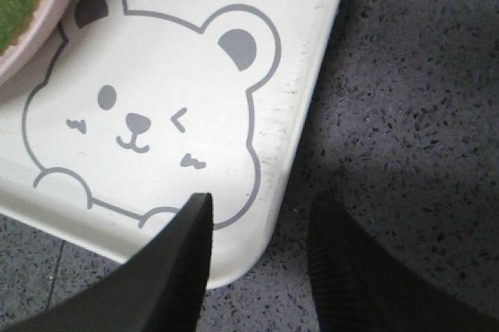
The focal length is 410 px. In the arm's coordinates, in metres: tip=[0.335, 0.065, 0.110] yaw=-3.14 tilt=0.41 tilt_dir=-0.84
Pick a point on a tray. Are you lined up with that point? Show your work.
Tray: at (167, 89)
Spot straight below the gripper: (285, 196)
Offset right in the image ≈ -0.054 m
Offset up in the image ≈ 0.039 m
Image right, in the arm's axes = (cos(yaw), sin(yaw)) = (cos(-3.14), sin(-3.14)) = (-1.000, -0.002)
Image up, in the arm's axes = (-sin(yaw), cos(yaw)) = (0.002, -1.000)
Move = offset right × image right + offset up × image up = -0.054 × (-1.000, -0.002) + 0.039 × (0.002, -1.000) = (0.054, -0.039) m
Target = tip + move = (0.335, 0.065) + (0.054, -0.039) = (0.389, 0.026) m
Distance to move = √(0.054² + (-0.039)²) = 0.067 m
Lined up (within 0.02 m)? 0.067 ≥ 0.02, so no
